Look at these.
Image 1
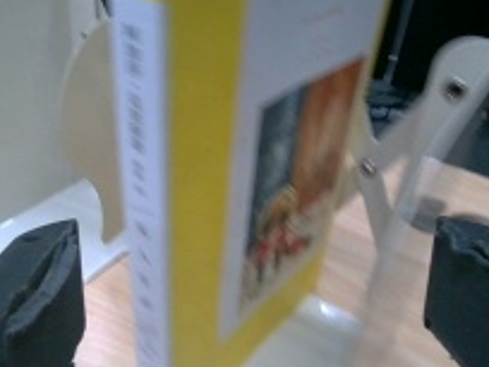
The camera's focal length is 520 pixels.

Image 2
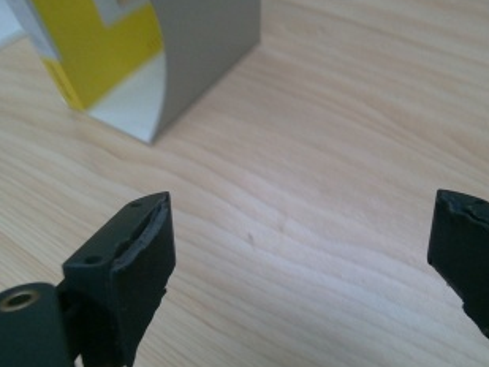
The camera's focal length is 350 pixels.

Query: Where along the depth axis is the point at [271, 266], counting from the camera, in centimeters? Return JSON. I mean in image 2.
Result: {"estimate_cm": 17.2}
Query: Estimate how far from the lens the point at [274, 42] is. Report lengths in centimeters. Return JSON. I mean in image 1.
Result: {"estimate_cm": 17.1}
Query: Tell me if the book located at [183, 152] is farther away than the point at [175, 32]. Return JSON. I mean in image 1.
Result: {"estimate": true}
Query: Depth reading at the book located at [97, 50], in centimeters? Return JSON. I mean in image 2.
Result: {"estimate_cm": 22.8}
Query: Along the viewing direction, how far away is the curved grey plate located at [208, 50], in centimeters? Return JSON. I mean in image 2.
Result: {"estimate_cm": 23.2}
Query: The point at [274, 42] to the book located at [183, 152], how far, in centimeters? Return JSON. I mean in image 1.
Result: {"estimate_cm": 4.9}
